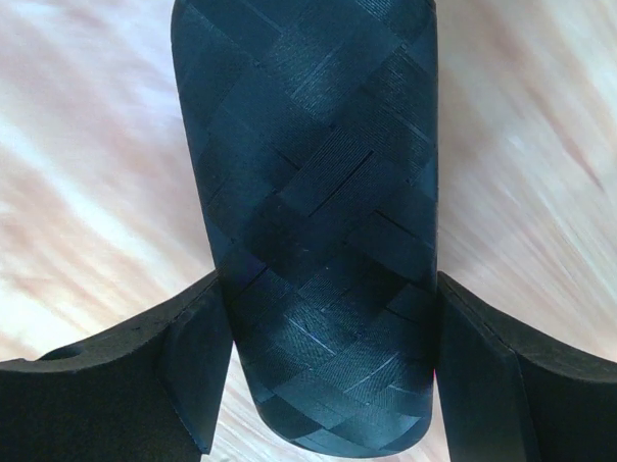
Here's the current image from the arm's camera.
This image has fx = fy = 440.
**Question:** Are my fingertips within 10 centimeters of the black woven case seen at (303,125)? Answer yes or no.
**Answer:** Yes

